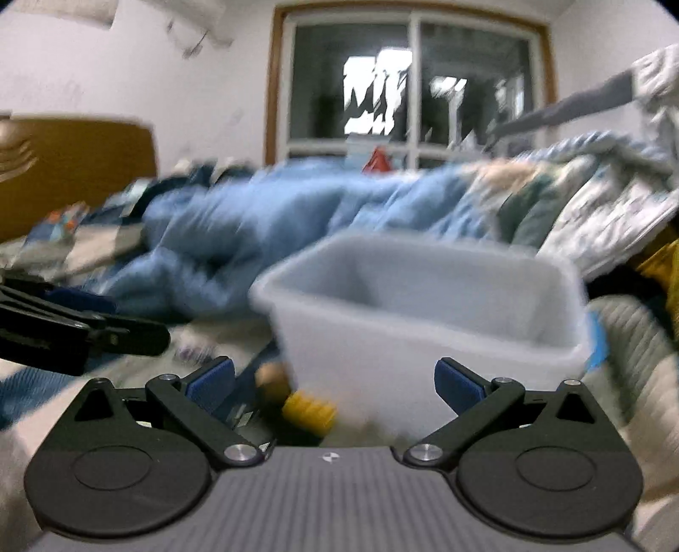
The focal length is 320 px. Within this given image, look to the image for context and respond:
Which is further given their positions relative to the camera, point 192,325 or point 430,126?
point 430,126

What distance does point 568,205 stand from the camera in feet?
1.105

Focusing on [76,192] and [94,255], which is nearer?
[94,255]

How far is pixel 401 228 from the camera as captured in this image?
39.5 cm

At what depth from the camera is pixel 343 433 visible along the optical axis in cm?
27.3

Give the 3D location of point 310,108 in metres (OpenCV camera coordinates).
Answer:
(-0.198, -1.417, 2.263)

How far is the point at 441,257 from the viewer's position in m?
0.336

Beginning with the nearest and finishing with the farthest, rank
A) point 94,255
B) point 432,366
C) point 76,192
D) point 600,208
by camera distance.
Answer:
point 432,366 < point 600,208 < point 94,255 < point 76,192

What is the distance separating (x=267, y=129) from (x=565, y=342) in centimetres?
248.3

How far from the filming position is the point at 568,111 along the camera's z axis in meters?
0.585

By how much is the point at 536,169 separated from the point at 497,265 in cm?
19.9

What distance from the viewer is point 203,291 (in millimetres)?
419

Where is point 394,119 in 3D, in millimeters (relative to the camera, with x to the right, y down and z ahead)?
(473, -1321, 2266)

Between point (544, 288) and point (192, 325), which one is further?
point (192, 325)

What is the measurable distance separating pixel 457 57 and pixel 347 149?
1235mm

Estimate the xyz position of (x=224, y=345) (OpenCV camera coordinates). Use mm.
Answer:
(-151, 82, 412)

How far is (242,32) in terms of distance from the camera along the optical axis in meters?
1.885

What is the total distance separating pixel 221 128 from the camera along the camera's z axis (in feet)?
7.102

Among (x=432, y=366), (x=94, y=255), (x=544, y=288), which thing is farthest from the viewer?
(x=94, y=255)

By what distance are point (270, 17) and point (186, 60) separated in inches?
30.04

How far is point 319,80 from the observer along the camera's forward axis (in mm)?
2169

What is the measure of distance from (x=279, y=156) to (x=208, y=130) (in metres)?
0.622

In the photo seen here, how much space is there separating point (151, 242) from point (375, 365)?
0.605 m
